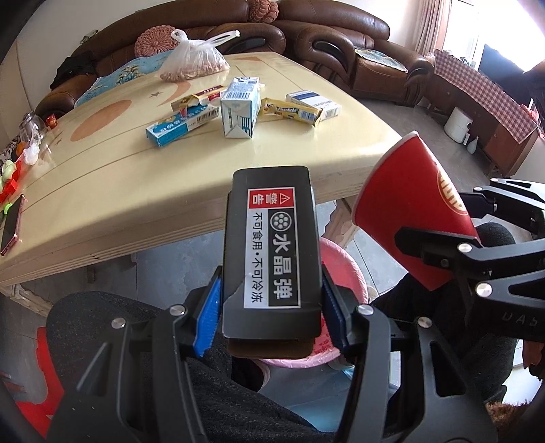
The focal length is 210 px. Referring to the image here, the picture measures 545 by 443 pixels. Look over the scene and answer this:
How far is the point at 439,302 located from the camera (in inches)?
9.21

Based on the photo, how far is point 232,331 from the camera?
8.9 cm

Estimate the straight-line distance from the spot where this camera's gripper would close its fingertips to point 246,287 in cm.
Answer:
3.4

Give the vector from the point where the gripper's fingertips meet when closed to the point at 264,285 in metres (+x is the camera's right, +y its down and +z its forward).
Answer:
(-0.004, -0.002, -0.032)

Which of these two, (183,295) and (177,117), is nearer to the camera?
(177,117)

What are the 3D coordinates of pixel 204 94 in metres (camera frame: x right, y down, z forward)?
(-0.104, -0.188, 0.266)

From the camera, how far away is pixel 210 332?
0.08 m

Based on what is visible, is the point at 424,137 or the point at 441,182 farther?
the point at 424,137

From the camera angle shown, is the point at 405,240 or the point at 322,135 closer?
the point at 405,240

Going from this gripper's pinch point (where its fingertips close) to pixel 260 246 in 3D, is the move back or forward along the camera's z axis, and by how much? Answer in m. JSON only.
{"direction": "back", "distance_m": 0.023}

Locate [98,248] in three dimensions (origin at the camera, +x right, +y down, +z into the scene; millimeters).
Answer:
(-252, 42, 223)

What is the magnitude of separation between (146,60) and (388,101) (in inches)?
82.18

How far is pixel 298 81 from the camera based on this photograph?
0.45 metres

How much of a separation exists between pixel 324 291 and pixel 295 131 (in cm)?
26.4

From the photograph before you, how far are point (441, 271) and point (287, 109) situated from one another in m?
0.30

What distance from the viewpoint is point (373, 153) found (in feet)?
0.92

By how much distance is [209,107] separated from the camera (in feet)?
0.96

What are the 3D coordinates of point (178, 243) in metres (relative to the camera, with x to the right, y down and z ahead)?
(-0.341, 0.090, 0.702)

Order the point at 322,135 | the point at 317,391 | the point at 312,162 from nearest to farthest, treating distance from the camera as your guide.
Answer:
the point at 312,162 → the point at 322,135 → the point at 317,391

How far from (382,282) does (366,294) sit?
360mm

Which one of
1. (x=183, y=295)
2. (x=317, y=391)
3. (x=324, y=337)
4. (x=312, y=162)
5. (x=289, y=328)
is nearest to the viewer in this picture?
(x=289, y=328)

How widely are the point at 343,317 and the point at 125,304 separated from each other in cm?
23.7

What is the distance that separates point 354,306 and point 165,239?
10.17 inches

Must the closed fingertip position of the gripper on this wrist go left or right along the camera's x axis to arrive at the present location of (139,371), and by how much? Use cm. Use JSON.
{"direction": "left", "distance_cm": 5.1}

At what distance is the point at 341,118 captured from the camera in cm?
33.6

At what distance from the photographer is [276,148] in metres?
0.27

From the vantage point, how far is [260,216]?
4.53 inches
